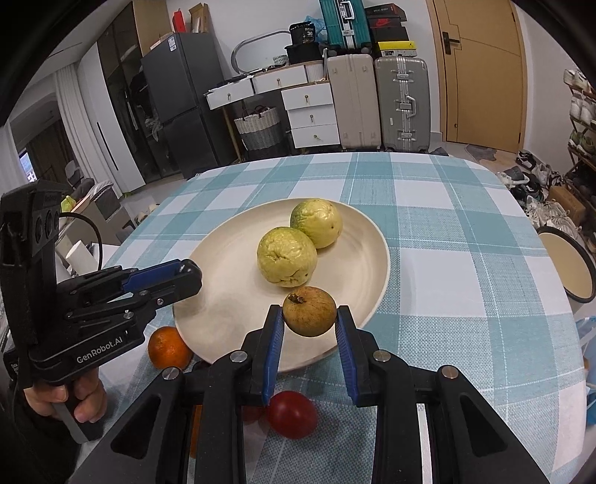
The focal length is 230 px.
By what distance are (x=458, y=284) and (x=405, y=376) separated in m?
0.145

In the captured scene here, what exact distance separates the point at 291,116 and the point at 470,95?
156.8 centimetres

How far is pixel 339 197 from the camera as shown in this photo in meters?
0.297

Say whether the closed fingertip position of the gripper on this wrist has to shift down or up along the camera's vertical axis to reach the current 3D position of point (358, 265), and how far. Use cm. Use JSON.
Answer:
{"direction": "up", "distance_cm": 2.9}

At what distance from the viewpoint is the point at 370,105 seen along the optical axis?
123.0 cm

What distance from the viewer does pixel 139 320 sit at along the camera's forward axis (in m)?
0.108

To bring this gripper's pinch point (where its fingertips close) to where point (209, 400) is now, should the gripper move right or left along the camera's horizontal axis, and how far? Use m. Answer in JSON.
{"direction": "left", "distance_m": 0.030}

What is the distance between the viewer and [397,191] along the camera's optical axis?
11.25 inches

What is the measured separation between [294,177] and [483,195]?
0.306m

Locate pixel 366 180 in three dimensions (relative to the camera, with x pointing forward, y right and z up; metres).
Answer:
(0.320, 0.086, 0.115)

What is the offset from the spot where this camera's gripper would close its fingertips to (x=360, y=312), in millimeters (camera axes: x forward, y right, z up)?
(30, 36, -3)

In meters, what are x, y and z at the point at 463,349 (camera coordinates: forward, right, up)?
(0.128, 0.113, -0.067)

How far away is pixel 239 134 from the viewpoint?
1.599m

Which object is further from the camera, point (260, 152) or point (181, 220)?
point (260, 152)

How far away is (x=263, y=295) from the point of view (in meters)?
0.198

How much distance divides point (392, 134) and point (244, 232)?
1.479 m

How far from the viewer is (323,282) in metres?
0.196

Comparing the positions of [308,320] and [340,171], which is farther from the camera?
[340,171]

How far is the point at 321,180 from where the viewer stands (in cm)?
34.6

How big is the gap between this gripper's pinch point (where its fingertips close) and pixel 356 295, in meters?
0.062

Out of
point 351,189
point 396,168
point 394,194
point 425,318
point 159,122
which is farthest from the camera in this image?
point 159,122

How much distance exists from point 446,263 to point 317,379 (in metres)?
0.152

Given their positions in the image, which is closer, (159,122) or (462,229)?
(462,229)

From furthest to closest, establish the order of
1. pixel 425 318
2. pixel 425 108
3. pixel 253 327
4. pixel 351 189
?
pixel 425 108 → pixel 351 189 → pixel 253 327 → pixel 425 318

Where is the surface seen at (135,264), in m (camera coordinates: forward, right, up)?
(0.292, -0.281, -0.010)

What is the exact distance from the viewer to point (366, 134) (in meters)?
1.398

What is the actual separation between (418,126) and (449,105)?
66.7 cm
